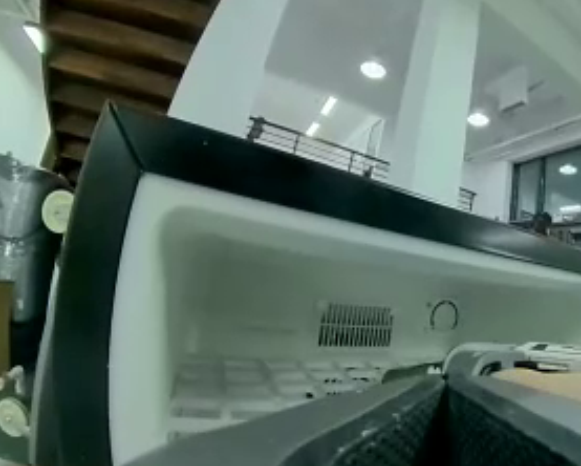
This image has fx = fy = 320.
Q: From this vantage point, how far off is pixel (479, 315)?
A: Close to 36.6 centimeters.
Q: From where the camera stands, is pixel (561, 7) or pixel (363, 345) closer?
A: Pixel (363, 345).
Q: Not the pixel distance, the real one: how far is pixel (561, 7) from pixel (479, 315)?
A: It comes to 211.7 centimeters.
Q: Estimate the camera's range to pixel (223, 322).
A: Somewhere near 33.0 centimeters.
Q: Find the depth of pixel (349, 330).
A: It's 35.7 centimeters away.
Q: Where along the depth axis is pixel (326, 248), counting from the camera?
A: Depth: 15.1 centimeters.
